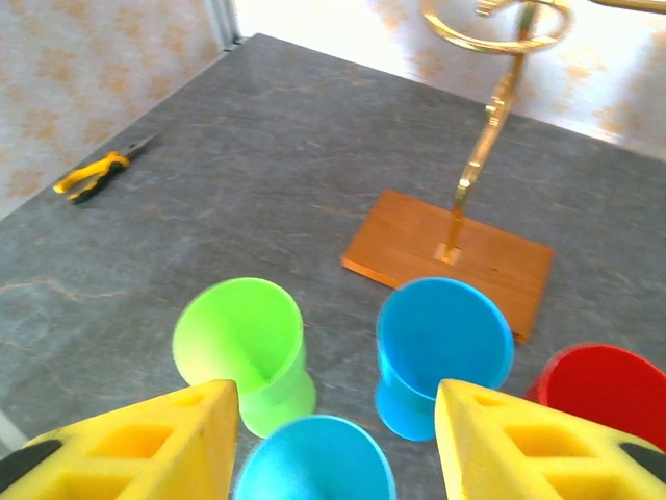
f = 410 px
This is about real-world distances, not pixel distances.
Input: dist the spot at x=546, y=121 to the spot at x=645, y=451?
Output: Roughly 65.5 cm in a straight line.
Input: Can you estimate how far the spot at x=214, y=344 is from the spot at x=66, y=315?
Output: Approximately 27.5 cm.
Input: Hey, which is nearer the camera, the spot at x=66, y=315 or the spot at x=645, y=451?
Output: The spot at x=645, y=451.
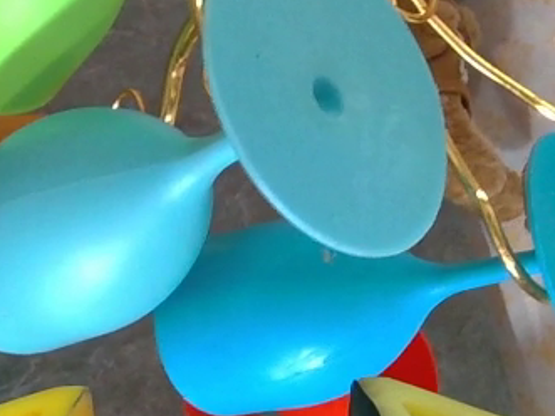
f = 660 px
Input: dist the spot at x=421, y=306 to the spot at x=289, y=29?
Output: Roughly 13.3 cm in a straight line.
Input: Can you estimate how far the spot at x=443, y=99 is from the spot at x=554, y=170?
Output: Approximately 51.5 cm.
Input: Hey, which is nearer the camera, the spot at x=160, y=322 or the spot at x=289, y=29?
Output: The spot at x=289, y=29.
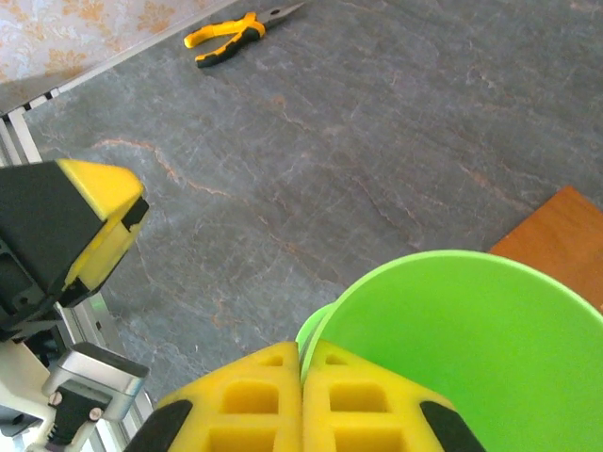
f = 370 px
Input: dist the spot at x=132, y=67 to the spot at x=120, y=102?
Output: Roughly 5.3 cm in a straight line.
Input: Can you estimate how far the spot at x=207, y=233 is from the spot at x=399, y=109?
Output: Approximately 25.5 cm.
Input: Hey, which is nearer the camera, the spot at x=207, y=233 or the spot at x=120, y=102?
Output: The spot at x=207, y=233.
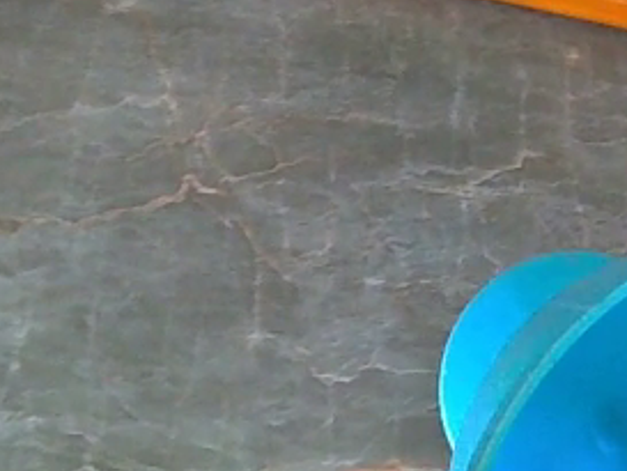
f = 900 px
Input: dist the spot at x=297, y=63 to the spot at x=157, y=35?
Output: Roughly 4.8 cm in a straight line.
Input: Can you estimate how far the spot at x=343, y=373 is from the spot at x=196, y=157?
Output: Approximately 8.3 cm.
